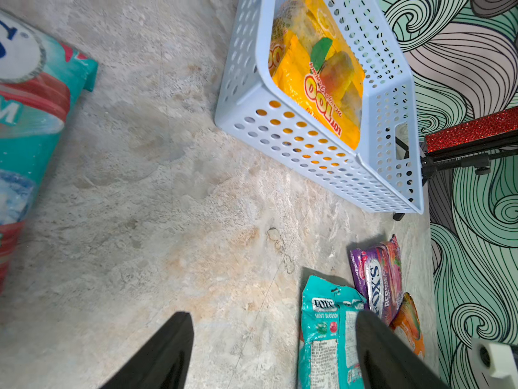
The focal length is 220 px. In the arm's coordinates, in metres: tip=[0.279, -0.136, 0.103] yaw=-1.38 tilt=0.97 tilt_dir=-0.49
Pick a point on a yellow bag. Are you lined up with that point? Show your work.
Yellow bag: pixel (315, 69)
Spot straight below the gripper: (186, 292)
Error right in the picture ≈ 0.094 m
Error up in the picture ≈ 0.204 m
Picture right, in the arm's axes = (cos(yaw), sin(yaw)) = (cos(-1.38), sin(-1.38)) = (0.190, -0.982)
Picture up, in the arm's axes = (-sin(yaw), cos(yaw)) = (0.982, 0.190)
Move = error right × picture right + error up × picture up = 0.094 × (0.190, -0.982) + 0.204 × (0.982, 0.190) = (0.218, -0.054) m
Target = tip + move = (0.279, -0.136) + (0.218, -0.054) = (0.497, -0.190) m
Length of the move = √(0.218² + (-0.054)²) = 0.225 m
Lined up (within 0.02 m)? 0.225 ≥ 0.02, so no
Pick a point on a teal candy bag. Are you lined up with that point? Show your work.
Teal candy bag: pixel (332, 304)
Spot straight below the gripper: (186, 292)
Error right in the picture ≈ 0.182 m
Error up in the picture ≈ -0.032 m
Picture right, in the arm's axes = (cos(yaw), sin(yaw)) = (cos(-1.38), sin(-1.38)) = (0.190, -0.982)
Picture up, in the arm's axes = (-sin(yaw), cos(yaw)) = (0.982, 0.190)
Move = error right × picture right + error up × picture up = 0.182 × (0.190, -0.982) + (-0.032) × (0.982, 0.190) = (0.003, -0.185) m
Target = tip + move = (0.279, -0.136) + (0.003, -0.185) = (0.282, -0.321) m
Length of the move = √(0.003² + (-0.185)²) = 0.185 m
Lined up (within 0.02 m)? 0.185 ≥ 0.02, so no
